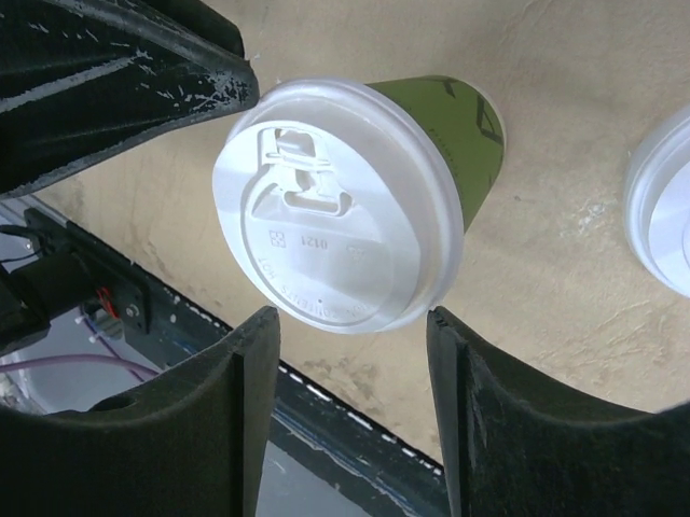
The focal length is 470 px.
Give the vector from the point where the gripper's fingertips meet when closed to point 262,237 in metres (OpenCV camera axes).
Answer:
(-0.031, -0.025, 0.016)

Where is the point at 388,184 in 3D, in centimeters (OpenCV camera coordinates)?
(1.2, -2.0, 12.6)

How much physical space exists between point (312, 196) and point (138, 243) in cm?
36.3

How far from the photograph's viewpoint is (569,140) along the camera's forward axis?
0.21 meters

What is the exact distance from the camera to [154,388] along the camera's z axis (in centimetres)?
8.3

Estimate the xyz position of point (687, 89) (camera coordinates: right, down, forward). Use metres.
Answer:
(0.132, -0.065, 0.176)

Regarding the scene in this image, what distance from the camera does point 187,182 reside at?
0.37 m

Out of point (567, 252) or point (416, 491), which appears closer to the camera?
point (567, 252)

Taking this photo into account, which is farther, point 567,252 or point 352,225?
point 567,252

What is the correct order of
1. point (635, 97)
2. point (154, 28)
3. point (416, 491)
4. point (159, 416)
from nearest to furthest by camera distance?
1. point (159, 416)
2. point (154, 28)
3. point (635, 97)
4. point (416, 491)

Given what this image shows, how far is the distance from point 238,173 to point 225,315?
297 millimetres

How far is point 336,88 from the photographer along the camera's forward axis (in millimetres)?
135

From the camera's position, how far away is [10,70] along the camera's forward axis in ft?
0.36

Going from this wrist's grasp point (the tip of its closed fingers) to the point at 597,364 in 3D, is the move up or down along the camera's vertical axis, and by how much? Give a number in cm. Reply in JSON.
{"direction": "down", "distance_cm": 4.0}

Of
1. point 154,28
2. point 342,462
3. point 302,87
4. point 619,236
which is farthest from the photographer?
point 342,462

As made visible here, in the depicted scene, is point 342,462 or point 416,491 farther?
point 342,462

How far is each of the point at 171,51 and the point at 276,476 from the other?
0.48 metres

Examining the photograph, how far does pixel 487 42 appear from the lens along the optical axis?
0.21 meters

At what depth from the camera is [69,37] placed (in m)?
0.11

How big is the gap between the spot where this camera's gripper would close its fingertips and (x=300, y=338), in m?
0.24

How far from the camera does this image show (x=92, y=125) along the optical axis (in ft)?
0.42

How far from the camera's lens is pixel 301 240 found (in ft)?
0.52

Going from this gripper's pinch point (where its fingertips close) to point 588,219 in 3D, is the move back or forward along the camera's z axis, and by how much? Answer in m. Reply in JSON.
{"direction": "forward", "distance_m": 0.068}

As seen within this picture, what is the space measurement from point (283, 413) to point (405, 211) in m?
0.36

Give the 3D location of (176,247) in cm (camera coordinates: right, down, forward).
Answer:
(-15.0, -1.0, 42.2)

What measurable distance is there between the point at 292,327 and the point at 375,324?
23.1cm

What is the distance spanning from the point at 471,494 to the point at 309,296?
9.2cm
